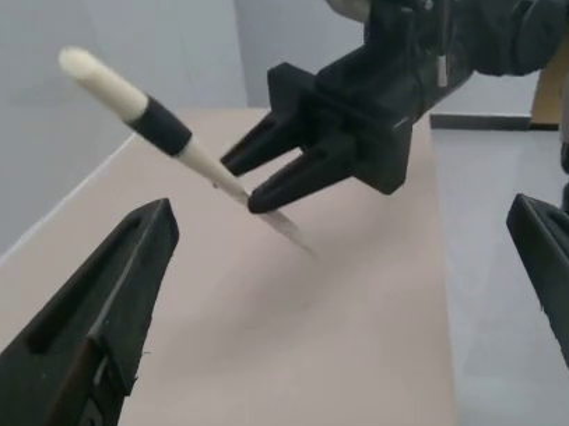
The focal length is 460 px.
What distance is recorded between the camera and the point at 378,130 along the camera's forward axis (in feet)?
0.934

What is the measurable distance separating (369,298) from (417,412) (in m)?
0.149

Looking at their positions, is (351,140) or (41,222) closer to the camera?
(351,140)

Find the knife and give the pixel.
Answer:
[132,101]

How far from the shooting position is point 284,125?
31.7cm

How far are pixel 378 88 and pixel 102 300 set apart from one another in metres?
0.245

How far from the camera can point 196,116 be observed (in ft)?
3.130

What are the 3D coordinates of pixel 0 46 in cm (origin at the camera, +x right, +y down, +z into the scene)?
(-37.1, -21.7, 62.6)

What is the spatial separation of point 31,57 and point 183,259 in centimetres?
37.9

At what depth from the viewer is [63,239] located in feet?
2.072

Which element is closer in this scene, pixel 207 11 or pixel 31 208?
pixel 31 208

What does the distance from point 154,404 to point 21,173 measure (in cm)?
43.4

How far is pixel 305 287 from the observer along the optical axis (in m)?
0.542

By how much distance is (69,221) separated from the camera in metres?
0.665

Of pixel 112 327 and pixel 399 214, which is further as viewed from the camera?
pixel 399 214

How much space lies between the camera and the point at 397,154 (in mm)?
290

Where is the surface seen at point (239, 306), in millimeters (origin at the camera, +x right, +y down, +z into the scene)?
(-50, 107, 519)

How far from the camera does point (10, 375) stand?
7.6 centimetres
